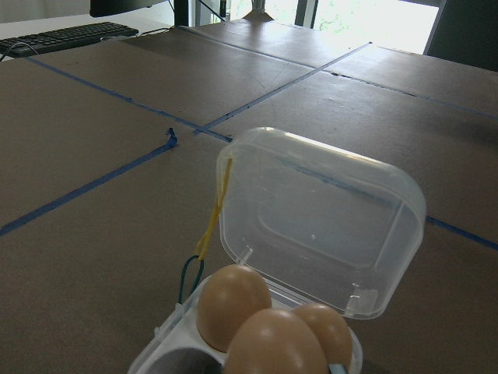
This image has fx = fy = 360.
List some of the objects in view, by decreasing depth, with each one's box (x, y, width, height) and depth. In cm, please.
- black keyboard: [0, 22, 139, 36]; 110.2 cm
- clear plastic egg container: [128, 128, 298, 246]; 20.0 cm

